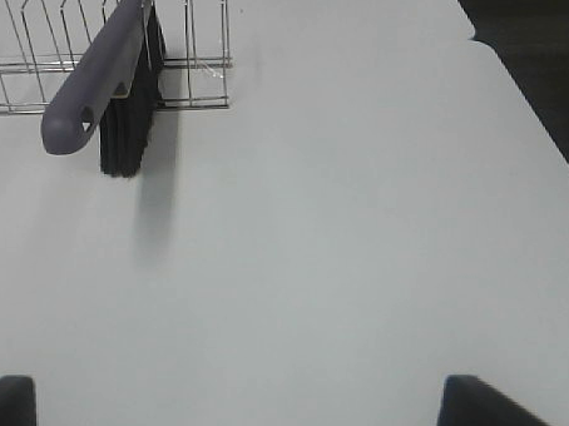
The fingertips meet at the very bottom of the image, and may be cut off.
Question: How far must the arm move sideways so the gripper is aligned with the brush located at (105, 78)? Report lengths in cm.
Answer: 8.6 cm to the left.

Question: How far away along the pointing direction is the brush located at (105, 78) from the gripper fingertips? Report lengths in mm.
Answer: 367 mm.

